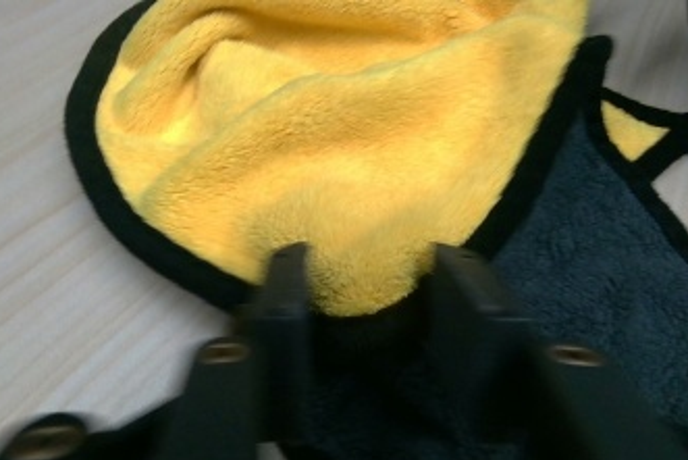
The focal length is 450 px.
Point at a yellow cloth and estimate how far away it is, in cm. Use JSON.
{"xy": [319, 121], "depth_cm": 13.2}
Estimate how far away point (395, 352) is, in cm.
10.3
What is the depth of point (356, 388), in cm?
10.0
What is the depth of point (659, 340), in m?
0.13
